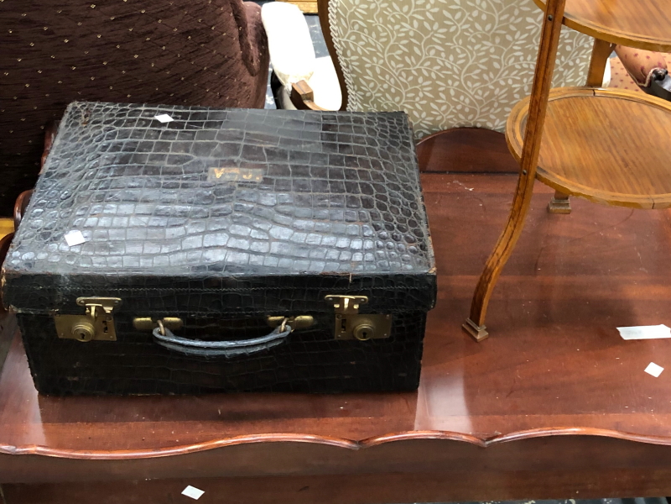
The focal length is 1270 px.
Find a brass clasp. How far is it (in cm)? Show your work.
Pixel: (89, 320)
Edges: (56, 331), (121, 301)
Apparent size = √((121 − 56)² + (331 − 301)²) = 72 px
True size ≈ 8.5 cm
Depth = focal length × true size / apparent size = 1270 × 8.5 / 72 = 149.9 cm
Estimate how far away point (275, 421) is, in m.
1.566
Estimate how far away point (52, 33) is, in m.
1.695
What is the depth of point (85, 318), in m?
1.511
